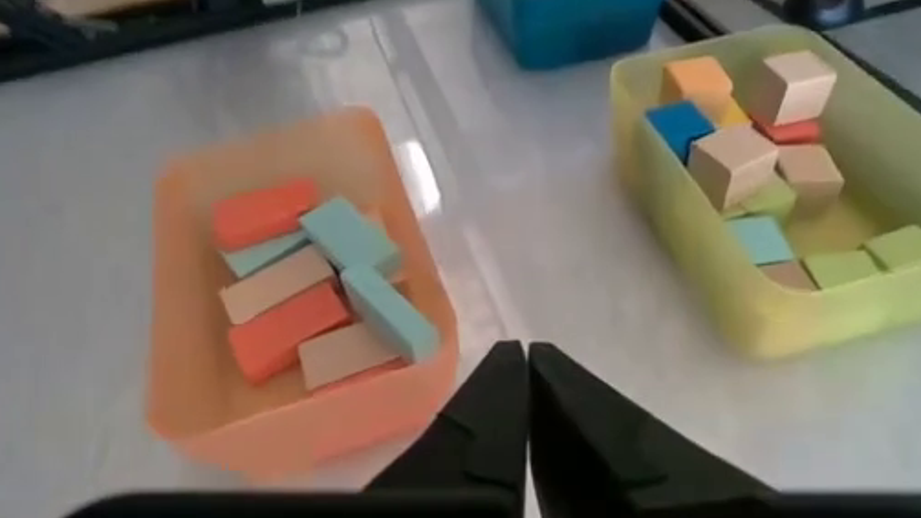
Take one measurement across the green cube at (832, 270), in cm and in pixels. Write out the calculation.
Physical size ≈ 3.2 cm
Opposite edges: (809, 273), (874, 265)
Size in the image = √((874 - 809)² + (273 - 265)²) = 65 px
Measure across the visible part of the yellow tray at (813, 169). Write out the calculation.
Physical size ≈ 19.1 cm
Opposite edges: (723, 37), (916, 320)
Size in the image = √((916 - 723)² + (320 - 37)²) = 343 px
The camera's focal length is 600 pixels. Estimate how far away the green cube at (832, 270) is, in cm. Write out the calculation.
Distance = focal length · physical size / size in the image = 600 · 3.2 / 65 = 29.5 cm
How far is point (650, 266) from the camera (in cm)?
33.6
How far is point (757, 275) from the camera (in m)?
0.247
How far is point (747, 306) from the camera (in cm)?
26.3
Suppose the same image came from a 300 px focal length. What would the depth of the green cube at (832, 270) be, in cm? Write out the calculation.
Distance = focal length · physical size / size in the image = 300 · 3.2 / 65 = 14.8 cm
